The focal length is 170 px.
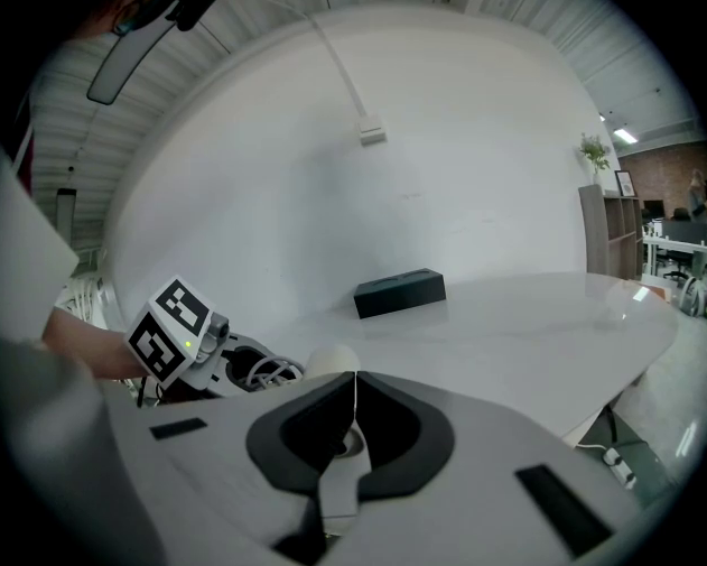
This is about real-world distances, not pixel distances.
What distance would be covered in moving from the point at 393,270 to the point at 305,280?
1.049ft

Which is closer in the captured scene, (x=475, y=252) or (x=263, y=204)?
(x=475, y=252)

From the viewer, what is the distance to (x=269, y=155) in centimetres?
53.0

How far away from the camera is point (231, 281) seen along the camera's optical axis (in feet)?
2.15

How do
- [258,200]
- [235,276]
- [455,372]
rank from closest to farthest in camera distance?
[455,372] < [258,200] < [235,276]

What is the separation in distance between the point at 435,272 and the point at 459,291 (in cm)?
9.7

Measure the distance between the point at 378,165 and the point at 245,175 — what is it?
52.6 centimetres

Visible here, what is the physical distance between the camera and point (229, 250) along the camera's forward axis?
24.68 inches

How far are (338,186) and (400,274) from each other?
0.36 meters

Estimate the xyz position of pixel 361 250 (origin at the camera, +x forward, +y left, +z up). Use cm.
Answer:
(56.4, -2.6, 11.0)

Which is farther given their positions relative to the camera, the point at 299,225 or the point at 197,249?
the point at 197,249

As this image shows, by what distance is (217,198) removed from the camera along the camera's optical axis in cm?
58.9

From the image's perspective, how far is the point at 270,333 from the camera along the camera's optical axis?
1.778ft

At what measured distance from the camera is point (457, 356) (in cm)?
21.6

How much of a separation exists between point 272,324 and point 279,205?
1.565 ft

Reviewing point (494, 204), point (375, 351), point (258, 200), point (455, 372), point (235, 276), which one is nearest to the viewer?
point (455, 372)

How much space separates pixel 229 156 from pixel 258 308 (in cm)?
69.7

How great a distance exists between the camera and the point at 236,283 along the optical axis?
2.137 feet

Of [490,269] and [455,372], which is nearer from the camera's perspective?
[455,372]

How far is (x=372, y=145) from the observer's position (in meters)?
0.49

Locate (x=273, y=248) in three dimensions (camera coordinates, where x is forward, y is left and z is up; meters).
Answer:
(0.600, 0.301, 0.132)

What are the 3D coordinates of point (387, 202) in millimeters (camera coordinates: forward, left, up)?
(523, -111, 267)

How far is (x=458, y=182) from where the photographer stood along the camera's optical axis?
0.48m
